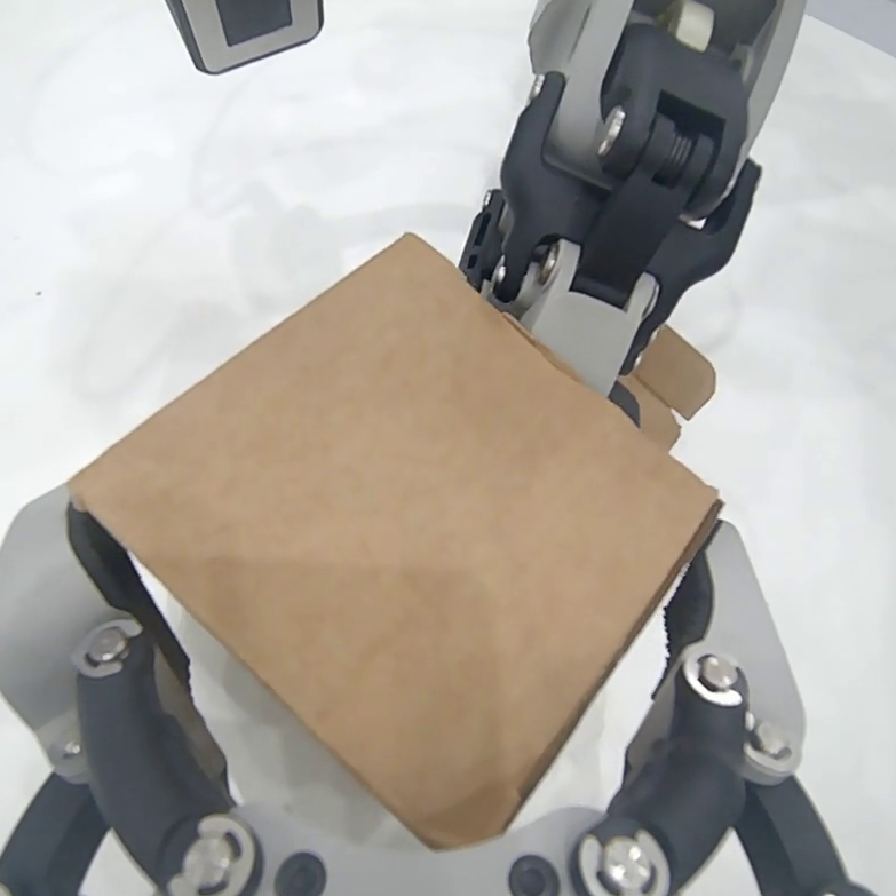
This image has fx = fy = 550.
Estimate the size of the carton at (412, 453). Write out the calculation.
Actual size ≈ 8.2 cm
Opposite edges: (281, 324), (619, 656)
Size in pixels = √((619 − 281)² + (656 − 324)²) = 474 px
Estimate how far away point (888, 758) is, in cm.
17.1
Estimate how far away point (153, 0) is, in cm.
25.3
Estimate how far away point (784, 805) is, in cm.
7.5
